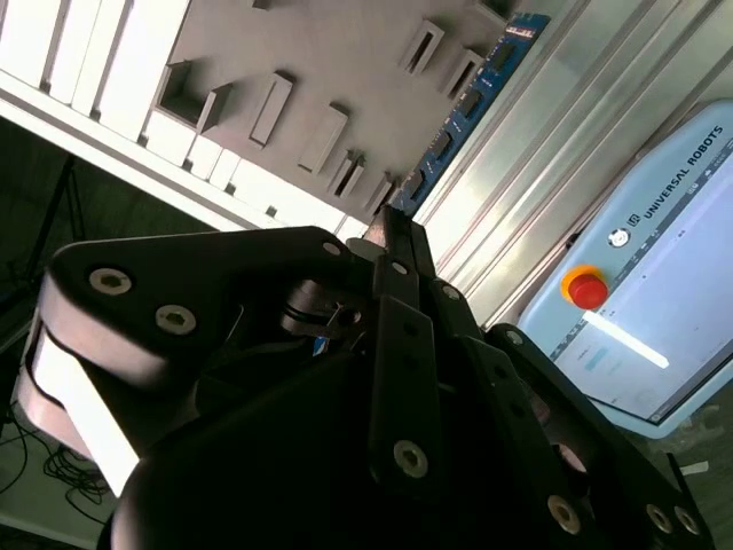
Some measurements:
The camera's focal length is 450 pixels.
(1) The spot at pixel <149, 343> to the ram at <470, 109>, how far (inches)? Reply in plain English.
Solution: The 3D distance between the spot at pixel <149, 343> and the ram at <470, 109> comes to 5.4 inches.
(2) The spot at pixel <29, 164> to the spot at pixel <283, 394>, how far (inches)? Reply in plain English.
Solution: The 3D distance between the spot at pixel <29, 164> and the spot at pixel <283, 394> comes to 58.1 inches.
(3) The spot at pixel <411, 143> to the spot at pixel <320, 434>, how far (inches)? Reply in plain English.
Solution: The 3D distance between the spot at pixel <411, 143> and the spot at pixel <320, 434> comes to 12.8 inches.
